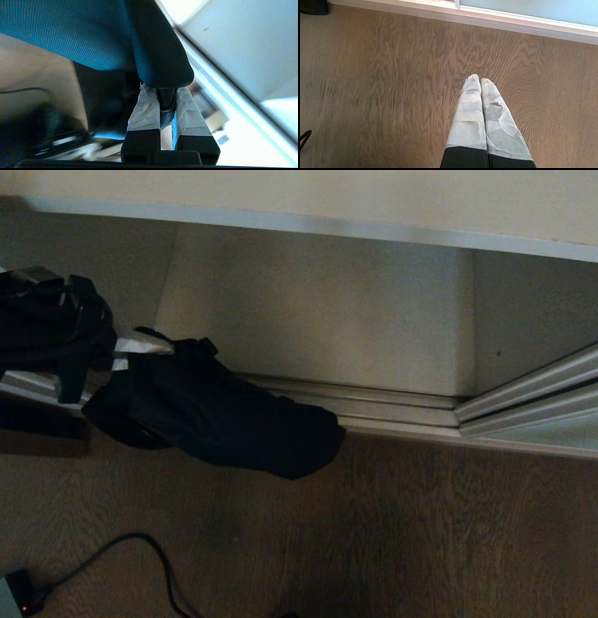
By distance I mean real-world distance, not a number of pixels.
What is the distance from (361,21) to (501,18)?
0.424 metres

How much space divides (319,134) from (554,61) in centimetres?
75.7

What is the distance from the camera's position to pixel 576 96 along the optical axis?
57.3cm

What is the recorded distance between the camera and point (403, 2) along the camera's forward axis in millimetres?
550

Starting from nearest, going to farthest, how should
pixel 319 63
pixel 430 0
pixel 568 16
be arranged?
1. pixel 568 16
2. pixel 430 0
3. pixel 319 63

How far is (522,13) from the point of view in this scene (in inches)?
19.69

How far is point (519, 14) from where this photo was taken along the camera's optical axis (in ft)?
1.665

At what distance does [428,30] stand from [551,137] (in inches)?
19.75

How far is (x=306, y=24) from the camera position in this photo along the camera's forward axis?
63.2cm

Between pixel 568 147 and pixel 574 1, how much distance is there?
418 millimetres

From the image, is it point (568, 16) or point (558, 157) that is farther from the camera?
point (558, 157)

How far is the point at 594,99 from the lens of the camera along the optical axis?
0.570 metres

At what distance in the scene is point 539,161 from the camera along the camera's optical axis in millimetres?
566

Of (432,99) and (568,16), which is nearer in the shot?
(568,16)

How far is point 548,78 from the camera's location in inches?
22.80

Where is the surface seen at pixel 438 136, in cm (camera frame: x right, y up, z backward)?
(-3.0, -15.9, -58.7)

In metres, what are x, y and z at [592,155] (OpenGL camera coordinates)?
(0.446, -0.222, -0.561)

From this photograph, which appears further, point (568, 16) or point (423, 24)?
point (423, 24)

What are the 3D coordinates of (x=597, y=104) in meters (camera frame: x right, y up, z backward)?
(0.464, -0.063, -0.569)

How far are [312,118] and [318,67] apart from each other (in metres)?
0.158

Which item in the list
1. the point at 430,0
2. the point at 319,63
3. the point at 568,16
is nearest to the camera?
the point at 568,16

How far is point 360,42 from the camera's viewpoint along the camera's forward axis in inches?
24.39

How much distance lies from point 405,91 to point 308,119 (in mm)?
312
